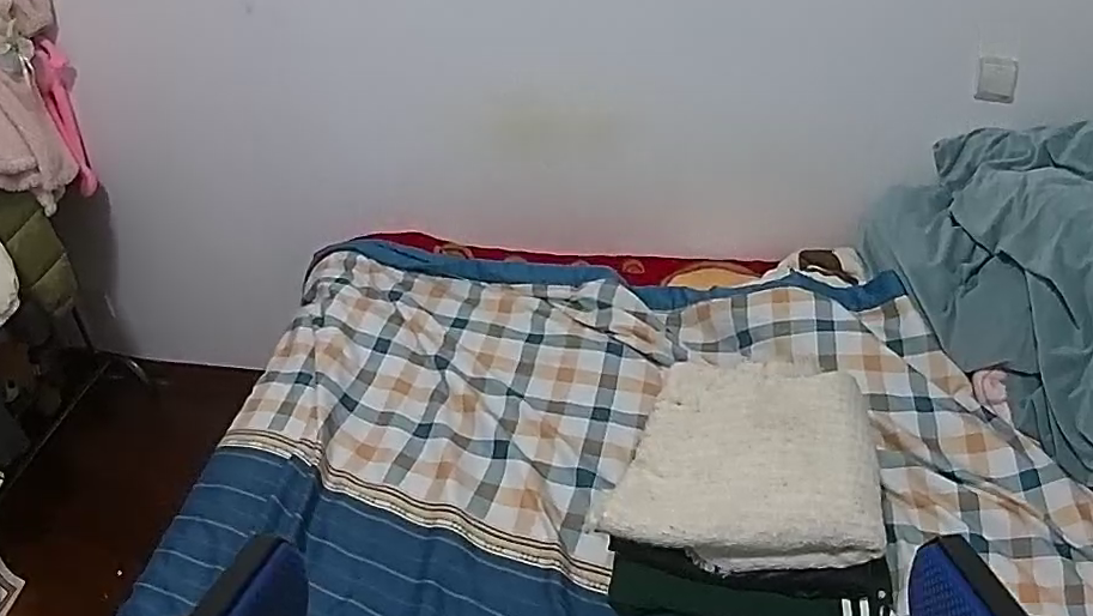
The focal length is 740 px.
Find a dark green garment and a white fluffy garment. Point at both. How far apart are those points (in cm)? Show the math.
Dark green garment: pixel (667, 589), depth ≈ 96.5 cm
White fluffy garment: pixel (753, 470), depth ≈ 92.4 cm
Offset in the image plane ≈ 20.1 cm
Depth offset = 96.5 − 92.4 = 4.1 cm
Distance = √(offset in the image plane² + depth offset²) = √(20.1² + 4.1²) = 20.5 cm
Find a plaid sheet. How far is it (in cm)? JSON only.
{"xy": [480, 399], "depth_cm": 136.4}
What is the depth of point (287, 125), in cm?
165.4
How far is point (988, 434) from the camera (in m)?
1.165
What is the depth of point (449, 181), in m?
1.687
